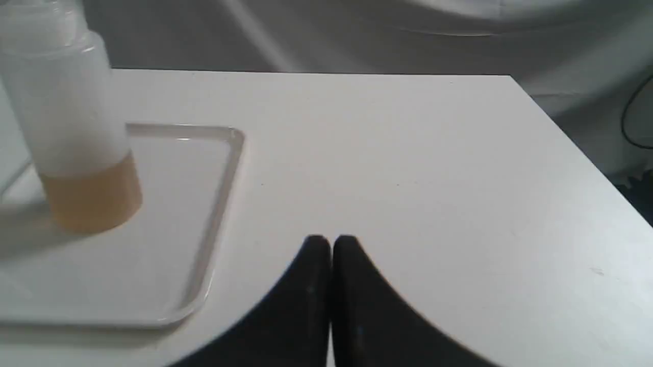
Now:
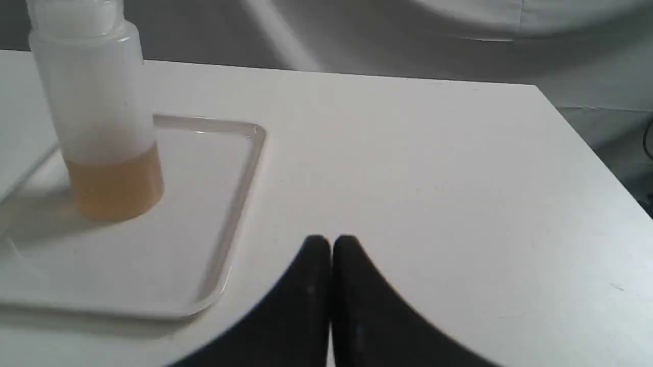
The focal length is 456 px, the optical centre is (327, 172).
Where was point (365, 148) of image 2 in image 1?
[346, 146]
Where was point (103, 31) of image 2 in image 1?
[66, 42]
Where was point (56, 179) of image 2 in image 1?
[31, 193]
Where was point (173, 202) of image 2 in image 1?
[152, 211]
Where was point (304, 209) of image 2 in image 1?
[285, 210]
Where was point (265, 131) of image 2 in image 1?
[243, 135]
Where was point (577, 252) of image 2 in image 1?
[558, 239]
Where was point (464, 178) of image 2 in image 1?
[445, 171]
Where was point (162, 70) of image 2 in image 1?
[140, 78]
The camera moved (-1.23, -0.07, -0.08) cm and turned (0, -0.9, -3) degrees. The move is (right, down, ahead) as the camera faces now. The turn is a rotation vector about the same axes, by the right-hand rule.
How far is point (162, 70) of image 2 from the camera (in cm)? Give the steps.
Same point in image 1: (140, 78)
Lens distortion: small
Corrected for the turn = (140, 78) rotated by (0, 0.9, 3) degrees = (153, 69)
Shift in x = 153 - 162 = -9 px, too small to triangulate
Depth ≈ 62.4 cm
